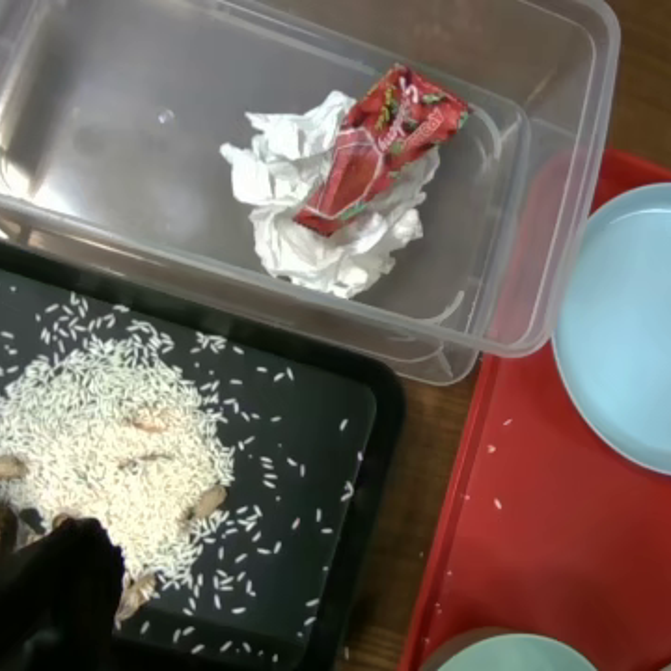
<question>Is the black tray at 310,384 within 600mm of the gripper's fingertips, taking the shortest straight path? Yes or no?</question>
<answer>Yes.</answer>
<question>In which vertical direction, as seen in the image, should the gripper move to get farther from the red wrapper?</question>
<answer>Down.</answer>
